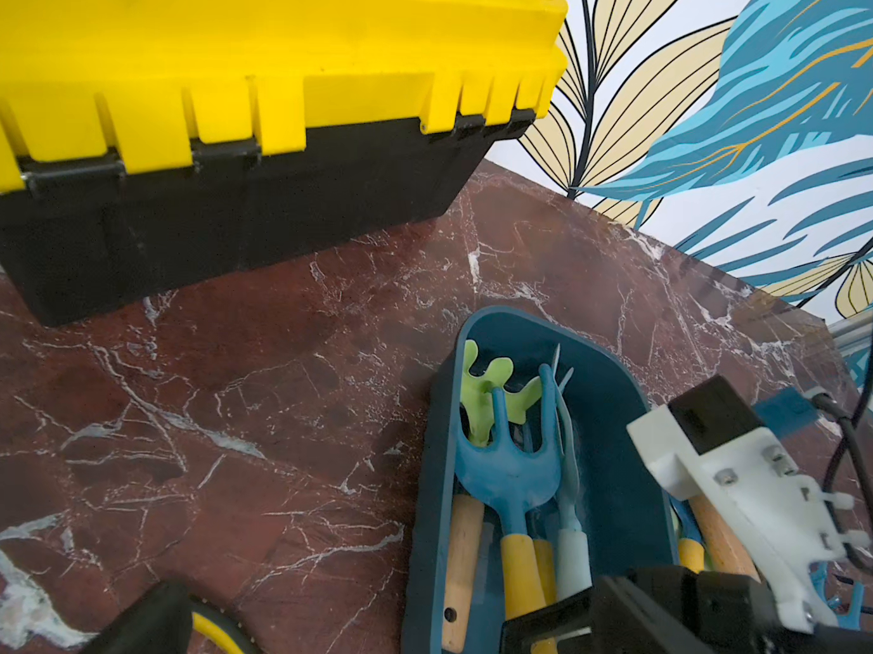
In the camera image, which side of the hand is the yellow handle near (523,554) on: right or left?
right
Which direction should the gripper move sideways to give the wooden handle near (468,509) a wide berth?
left
Along the gripper's pointing axis, does a displacement of 60 millimeters bring the fingertips beyond the plane level with the wooden handle near (468,509)? Yes or no?
No.
